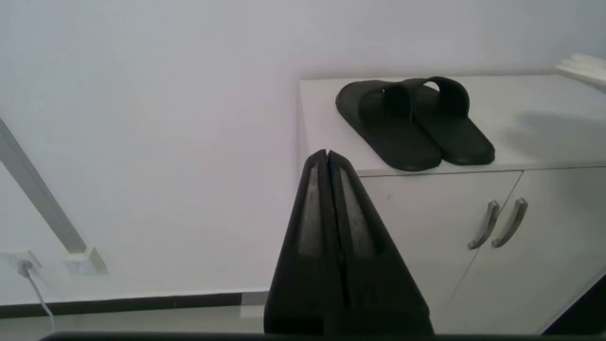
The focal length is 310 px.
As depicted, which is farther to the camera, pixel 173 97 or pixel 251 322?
pixel 251 322

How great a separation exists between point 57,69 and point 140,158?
0.178 m

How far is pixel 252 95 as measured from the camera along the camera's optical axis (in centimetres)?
50.8

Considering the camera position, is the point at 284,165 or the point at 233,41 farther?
the point at 284,165

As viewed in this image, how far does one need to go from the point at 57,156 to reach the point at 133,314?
495 millimetres

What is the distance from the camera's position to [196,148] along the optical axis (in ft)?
1.815

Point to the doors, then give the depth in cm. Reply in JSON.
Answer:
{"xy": [427, 236], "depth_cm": 37.3}

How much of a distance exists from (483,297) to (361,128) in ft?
1.219

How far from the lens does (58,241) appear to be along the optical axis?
25.68 inches

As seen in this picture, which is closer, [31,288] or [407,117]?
[407,117]

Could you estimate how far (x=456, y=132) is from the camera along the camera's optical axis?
1.101ft

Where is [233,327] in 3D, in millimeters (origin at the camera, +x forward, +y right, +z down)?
(800, -175, 400)

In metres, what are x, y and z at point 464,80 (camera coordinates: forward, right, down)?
(0.498, 0.268, -0.153)

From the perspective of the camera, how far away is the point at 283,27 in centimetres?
45.4

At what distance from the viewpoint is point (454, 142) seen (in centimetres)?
31.9

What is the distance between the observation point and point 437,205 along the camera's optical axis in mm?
339

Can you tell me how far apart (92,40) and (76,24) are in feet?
0.083

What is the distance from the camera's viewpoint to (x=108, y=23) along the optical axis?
428 millimetres
